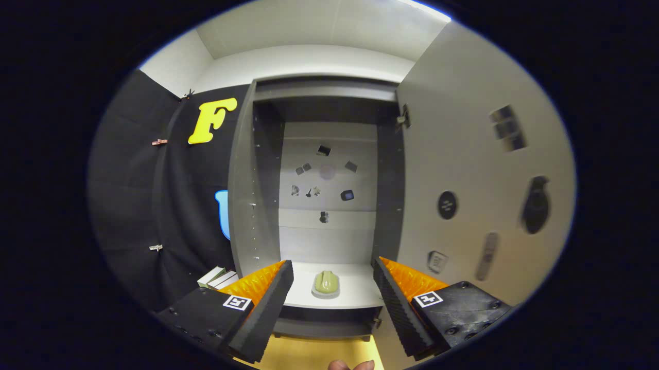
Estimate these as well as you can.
- farther from camera (the spot at 327,134 vs the pale shelf @ 355,295): spot at 327,134
- distance camera to the spot at 433,110 (centimetres): 20.9
- greater camera distance (the spot at 243,159, the spot at 369,190): spot at 369,190
- the spot at 265,219 z distance from camera (centimetres): 46.0
- the spot at 438,158 depth value (centimetres): 21.8
